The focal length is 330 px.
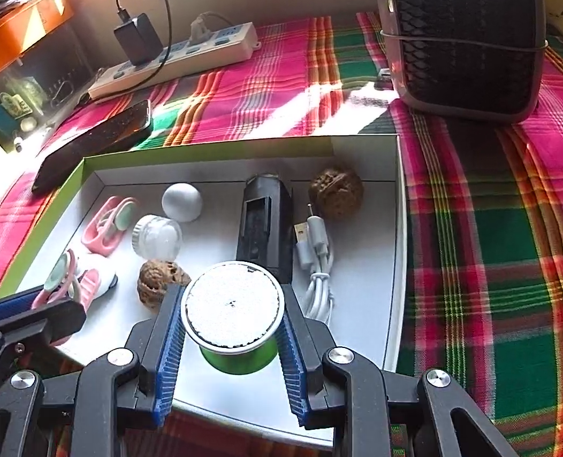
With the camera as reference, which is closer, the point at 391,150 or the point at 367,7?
the point at 391,150

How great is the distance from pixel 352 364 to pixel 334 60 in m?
0.302

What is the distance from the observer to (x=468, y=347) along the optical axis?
0.125 m

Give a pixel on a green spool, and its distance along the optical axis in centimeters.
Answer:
[233, 317], 10.1 centimeters

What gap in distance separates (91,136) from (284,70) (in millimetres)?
225

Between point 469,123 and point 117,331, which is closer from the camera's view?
point 117,331

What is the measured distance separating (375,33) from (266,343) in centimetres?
36.3

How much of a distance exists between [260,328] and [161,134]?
247 millimetres

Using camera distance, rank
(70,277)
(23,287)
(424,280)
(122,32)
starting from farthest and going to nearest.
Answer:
(122,32) > (23,287) > (424,280) > (70,277)

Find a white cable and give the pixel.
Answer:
[317,274]

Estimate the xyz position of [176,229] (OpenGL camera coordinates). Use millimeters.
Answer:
(-62, -1, -189)

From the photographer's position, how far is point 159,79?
376 mm

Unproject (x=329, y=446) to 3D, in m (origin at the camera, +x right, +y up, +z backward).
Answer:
(0.018, -0.069, -0.087)

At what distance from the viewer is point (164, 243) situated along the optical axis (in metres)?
0.179

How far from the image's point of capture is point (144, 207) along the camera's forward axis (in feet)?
0.744

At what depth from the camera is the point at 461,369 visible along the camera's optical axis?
12.0 cm

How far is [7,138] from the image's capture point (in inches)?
17.64

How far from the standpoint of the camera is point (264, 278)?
110 mm

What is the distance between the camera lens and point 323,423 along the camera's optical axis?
0.072 metres
